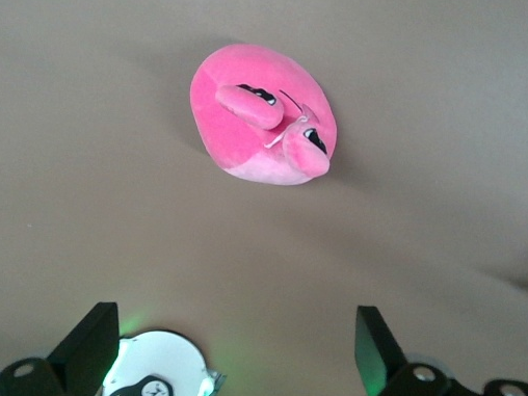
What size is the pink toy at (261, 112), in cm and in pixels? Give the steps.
Actual span ≈ 16.8 cm
Opposite edges: (236, 44), (288, 184)
Apparent span = √((288 − 236)² + (184 − 44)²) = 149 px
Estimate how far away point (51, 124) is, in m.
0.571
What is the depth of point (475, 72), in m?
0.507
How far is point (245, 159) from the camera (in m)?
0.427
